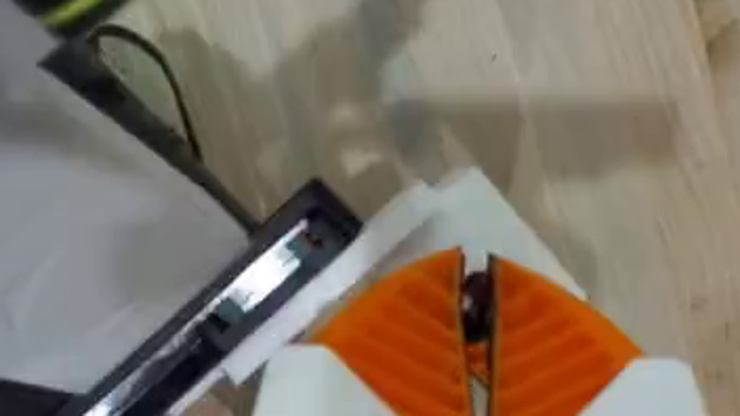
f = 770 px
Prompt: I'd like to know how much farther the point at (318, 97) is than the point at (215, 347) from where the camera is. (in centimetres) No need to be exact. Digits only.
Response: 18

Prompt: depth of the point at (358, 206)
(in centimetres) No need to be exact. Digits only.
Response: 39

Prompt: Is the point at (112, 391) at less than 9 cm from the camera? Reply YES or NO.
Response: NO

Prompt: Where along the depth axis is the point at (230, 45), counting from the camera (centimetres)? No need to be exact. Digits only.
Response: 38

Prompt: Need depth of the point at (373, 379) from the camera. (in centimetres) No need to be exact. Digits only.
Response: 13

Prompt: is the point at (11, 322) closer than 20 cm to the camera
Reply YES or NO.
Response: YES

